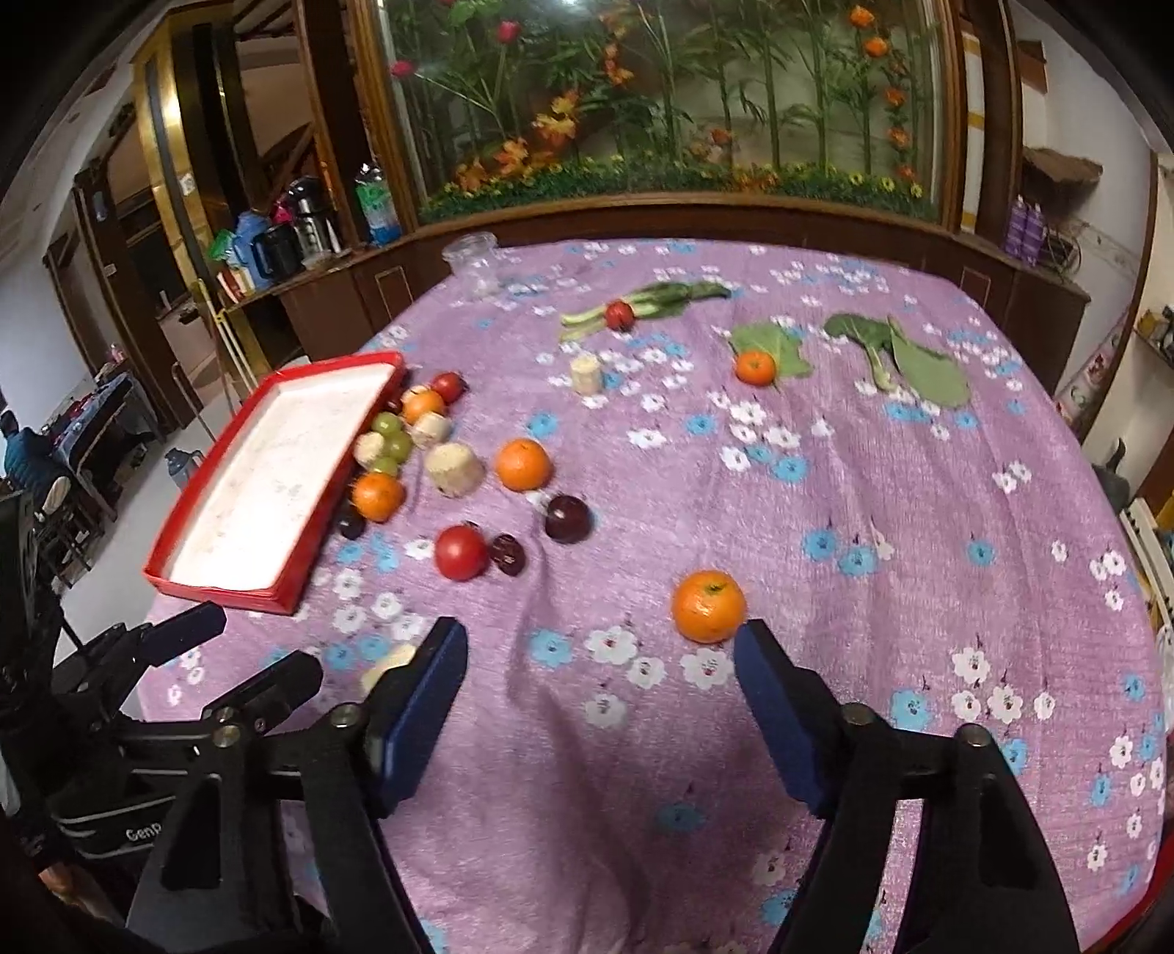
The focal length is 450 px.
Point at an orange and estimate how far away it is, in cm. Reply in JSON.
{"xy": [706, 601], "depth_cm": 20.3}
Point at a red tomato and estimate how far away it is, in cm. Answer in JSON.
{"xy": [462, 551], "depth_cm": 24.7}
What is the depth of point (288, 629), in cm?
24.5
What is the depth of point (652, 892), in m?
0.135
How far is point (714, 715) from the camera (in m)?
0.189
